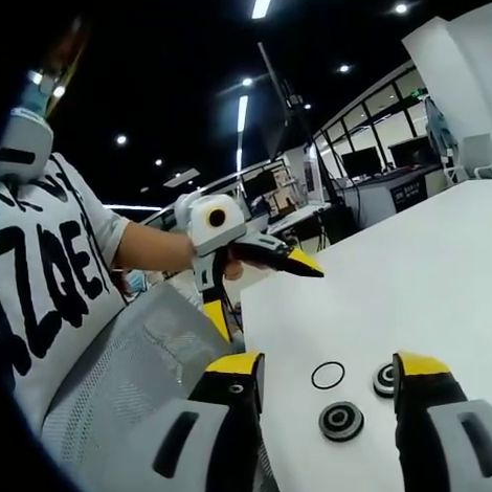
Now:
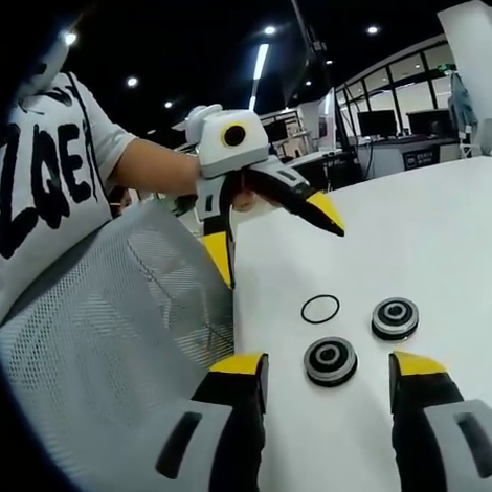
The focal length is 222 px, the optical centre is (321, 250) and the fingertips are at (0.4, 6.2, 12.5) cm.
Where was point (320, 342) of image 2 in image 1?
[331, 407]
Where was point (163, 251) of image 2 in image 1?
[175, 327]
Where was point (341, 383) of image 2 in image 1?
[351, 438]
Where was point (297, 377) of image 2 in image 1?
[314, 436]
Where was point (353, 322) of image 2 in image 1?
[358, 386]
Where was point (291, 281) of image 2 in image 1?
[296, 348]
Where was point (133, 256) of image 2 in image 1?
[151, 339]
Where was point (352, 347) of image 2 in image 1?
[358, 409]
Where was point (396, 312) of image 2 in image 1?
[392, 375]
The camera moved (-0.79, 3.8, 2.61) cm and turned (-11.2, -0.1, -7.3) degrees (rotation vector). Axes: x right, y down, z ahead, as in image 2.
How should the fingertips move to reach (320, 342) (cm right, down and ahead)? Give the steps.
Match in image 1: (331, 407)
Lens distortion: too large to triangulate
Estimated depth ≈ 17.9 cm
Right of the camera ≈ -0.1 cm
Down from the camera ≈ 7.9 cm
Offset = (right, down, depth) − fingertips = (-0.1, 7.9, 17.9) − (0.4, 6.2, 12.5) = (-0.5, 1.7, 5.4) cm
Between the fingers? no
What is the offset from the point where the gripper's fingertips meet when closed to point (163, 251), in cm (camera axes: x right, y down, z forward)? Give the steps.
Match in image 1: (175, 327)
Lens distortion: too large to triangulate
Estimated depth ≈ 24.9 cm
Right of the camera ≈ -21.8 cm
Down from the camera ≈ 0.2 cm
Offset = (right, down, depth) − fingertips = (-21.8, 0.2, 24.9) − (0.4, 6.2, 12.5) = (-22.2, -6.0, 12.4) cm
Between the fingers? no
